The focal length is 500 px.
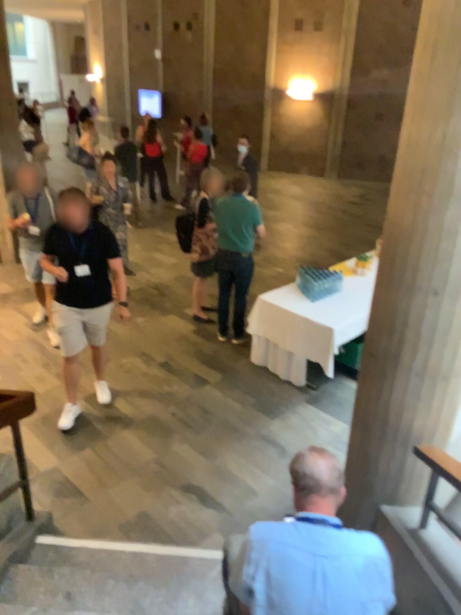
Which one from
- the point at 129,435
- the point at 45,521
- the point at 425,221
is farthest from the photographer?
the point at 129,435

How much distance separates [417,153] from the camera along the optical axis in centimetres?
207

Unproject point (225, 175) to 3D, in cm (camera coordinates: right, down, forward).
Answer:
(-4, -123, 491)

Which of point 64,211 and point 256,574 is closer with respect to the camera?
point 256,574

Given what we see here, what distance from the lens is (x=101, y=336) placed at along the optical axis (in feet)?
13.9

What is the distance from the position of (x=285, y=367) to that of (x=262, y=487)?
1.40 metres

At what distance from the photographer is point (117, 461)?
3.62 meters

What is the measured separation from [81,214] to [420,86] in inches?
102

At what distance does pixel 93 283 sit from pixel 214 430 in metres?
1.49

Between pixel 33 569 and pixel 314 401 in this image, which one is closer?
pixel 33 569

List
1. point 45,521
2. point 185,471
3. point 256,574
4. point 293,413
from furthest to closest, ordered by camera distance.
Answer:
1. point 293,413
2. point 185,471
3. point 45,521
4. point 256,574

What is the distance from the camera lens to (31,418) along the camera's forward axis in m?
3.93

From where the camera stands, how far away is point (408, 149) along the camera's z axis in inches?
82.5

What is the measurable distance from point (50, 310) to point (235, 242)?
1.87 meters

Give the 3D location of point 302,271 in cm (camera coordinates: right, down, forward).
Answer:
(71, -29, 491)

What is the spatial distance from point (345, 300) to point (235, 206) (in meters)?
1.38

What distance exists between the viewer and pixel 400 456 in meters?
2.65

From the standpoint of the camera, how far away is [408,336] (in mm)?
2387

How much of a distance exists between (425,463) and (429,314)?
2.21ft

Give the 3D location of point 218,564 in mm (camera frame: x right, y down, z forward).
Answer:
(-59, 1392, 2650)

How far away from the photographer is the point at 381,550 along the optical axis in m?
1.80

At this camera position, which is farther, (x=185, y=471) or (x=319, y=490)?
(x=185, y=471)

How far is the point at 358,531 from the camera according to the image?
253 centimetres
